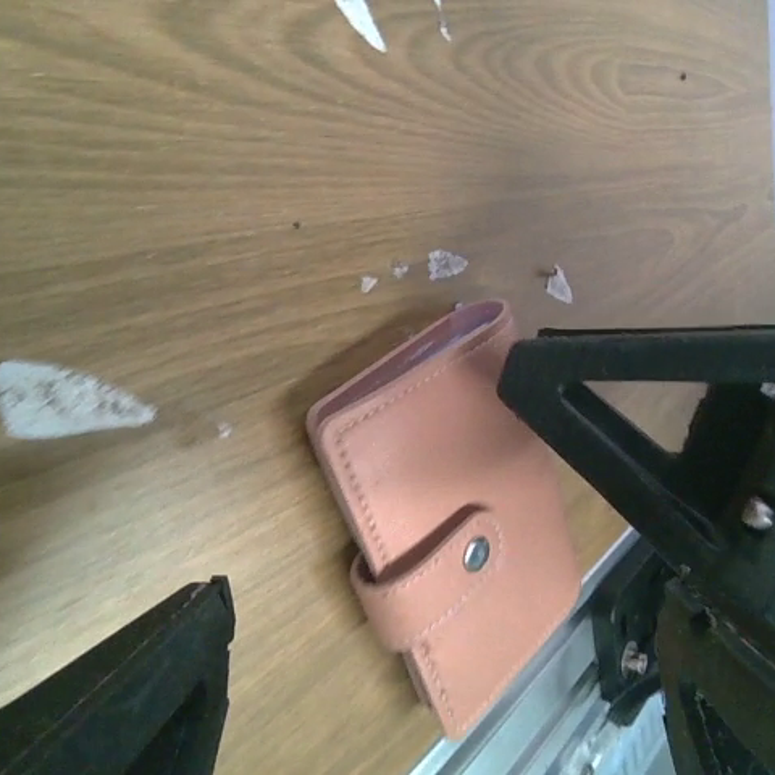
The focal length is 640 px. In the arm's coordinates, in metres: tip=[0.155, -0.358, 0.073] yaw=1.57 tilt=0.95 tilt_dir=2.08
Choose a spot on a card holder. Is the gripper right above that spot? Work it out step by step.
Card holder: at (443, 483)
Going straight down, the gripper lands at: (215, 549)
Error right in the image ≈ 0.054 m
Error up in the image ≈ 0.009 m
Image right, in the arm's axes = (cos(yaw), sin(yaw)) = (cos(1.57), sin(1.57)) = (0.001, 1.000)
Image up, in the arm's axes = (-sin(yaw), cos(yaw)) = (-1.000, 0.001)
Move = error right × image right + error up × image up = 0.054 × (0.001, 1.000) + 0.009 × (-1.000, 0.001) = (-0.009, 0.054) m
Goal = tip + move = (0.155, -0.358) + (-0.009, 0.054) = (0.146, -0.304) m
Length of the move = √((-0.009)² + 0.054²) = 0.055 m
Lined up (within 0.02 m)? 0.055 ≥ 0.02, so no
